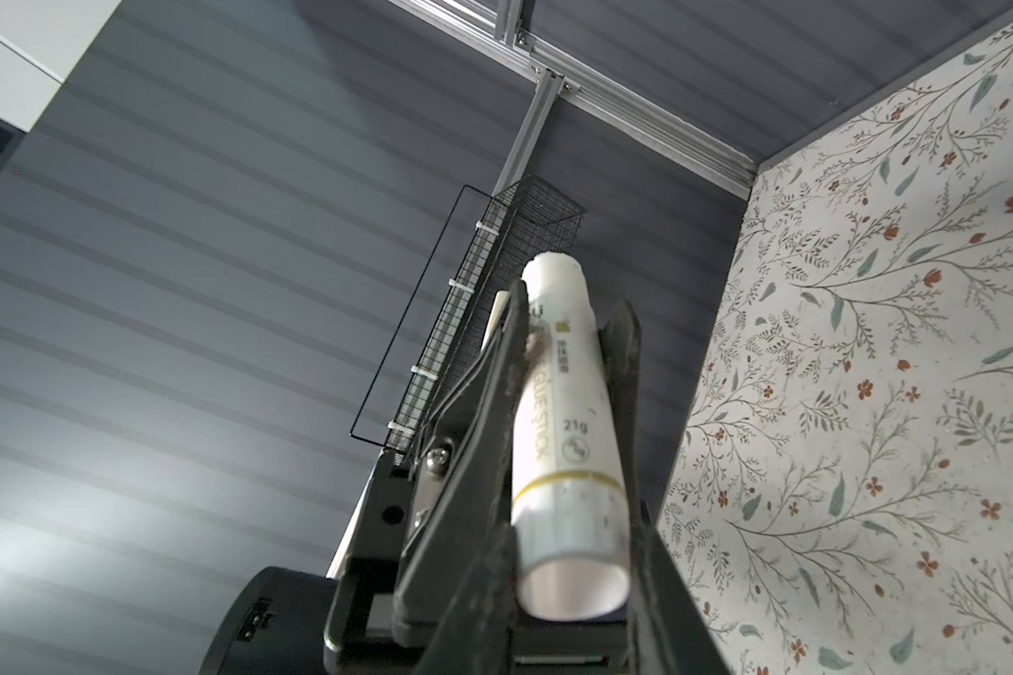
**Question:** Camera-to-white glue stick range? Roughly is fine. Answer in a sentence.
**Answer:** It's roughly 10 cm from the lens.

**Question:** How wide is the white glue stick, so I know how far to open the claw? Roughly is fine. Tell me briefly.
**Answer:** Around 2 cm across.

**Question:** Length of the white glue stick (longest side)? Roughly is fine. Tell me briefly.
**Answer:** Approximately 9 cm.

